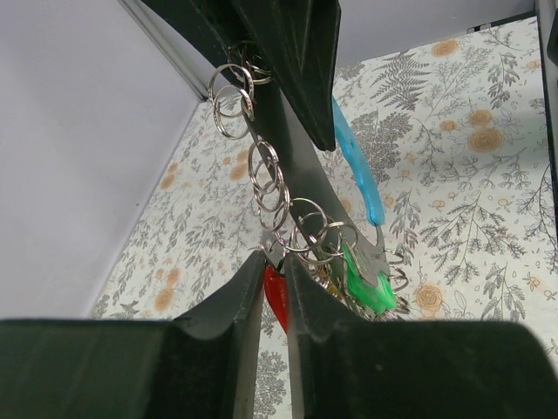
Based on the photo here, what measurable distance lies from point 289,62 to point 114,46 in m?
0.751

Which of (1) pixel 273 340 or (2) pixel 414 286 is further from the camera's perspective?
(1) pixel 273 340

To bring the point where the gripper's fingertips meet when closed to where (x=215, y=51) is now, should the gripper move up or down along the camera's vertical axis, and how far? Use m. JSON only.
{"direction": "up", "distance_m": 0.090}

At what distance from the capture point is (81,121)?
2.180 ft

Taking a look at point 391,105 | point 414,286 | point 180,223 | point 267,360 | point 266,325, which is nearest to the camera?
point 414,286

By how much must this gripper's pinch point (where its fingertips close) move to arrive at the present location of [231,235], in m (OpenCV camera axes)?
(-0.079, 0.017, 0.419)

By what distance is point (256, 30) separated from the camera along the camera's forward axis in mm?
136

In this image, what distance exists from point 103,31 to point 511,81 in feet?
2.488

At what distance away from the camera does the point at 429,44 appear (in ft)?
1.951

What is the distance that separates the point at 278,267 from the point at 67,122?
682 millimetres

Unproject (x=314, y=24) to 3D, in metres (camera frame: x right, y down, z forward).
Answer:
(0.016, -0.092, 0.163)

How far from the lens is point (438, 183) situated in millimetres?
433

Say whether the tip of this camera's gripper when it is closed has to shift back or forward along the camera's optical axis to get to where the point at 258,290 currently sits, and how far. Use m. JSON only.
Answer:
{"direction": "back", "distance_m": 0.044}

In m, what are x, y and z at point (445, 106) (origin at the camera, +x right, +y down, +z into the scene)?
(0.241, -0.156, 0.492)

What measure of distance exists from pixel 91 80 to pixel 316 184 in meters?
0.703

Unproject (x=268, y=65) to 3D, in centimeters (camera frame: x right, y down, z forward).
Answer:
(-0.5, -6.4, 14.4)

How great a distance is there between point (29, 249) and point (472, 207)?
2.279 ft

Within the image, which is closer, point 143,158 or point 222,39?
point 222,39

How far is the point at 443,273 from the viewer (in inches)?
14.67

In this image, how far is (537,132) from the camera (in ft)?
1.327

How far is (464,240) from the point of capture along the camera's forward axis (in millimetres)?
380

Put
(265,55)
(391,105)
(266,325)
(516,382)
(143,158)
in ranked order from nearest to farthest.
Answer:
1. (516,382)
2. (265,55)
3. (266,325)
4. (391,105)
5. (143,158)

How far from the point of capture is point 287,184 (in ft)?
0.493

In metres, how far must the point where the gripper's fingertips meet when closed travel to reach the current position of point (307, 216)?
0.023

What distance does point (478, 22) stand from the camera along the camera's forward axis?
1.948ft

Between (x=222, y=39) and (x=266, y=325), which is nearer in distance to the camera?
(x=222, y=39)

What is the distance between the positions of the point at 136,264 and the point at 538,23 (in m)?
0.776
